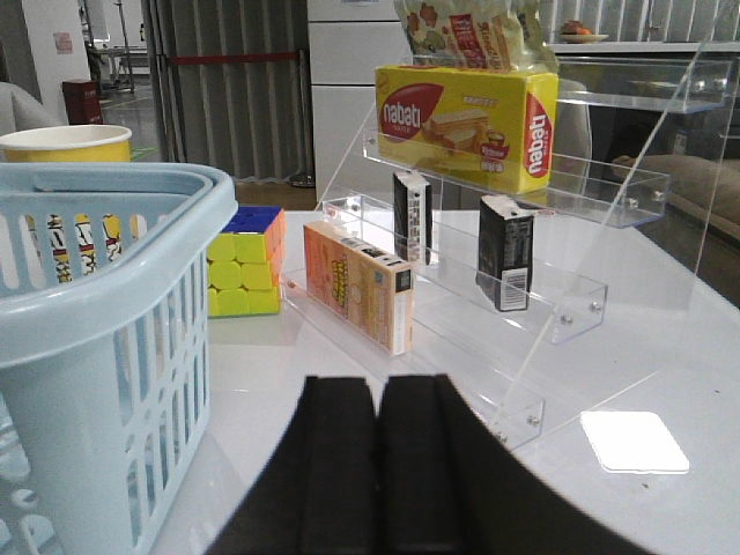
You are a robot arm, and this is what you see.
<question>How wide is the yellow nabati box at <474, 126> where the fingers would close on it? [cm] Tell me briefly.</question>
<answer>Maybe 9.1 cm.</answer>
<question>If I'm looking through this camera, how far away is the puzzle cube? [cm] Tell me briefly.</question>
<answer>Looks like 55.5 cm.</answer>
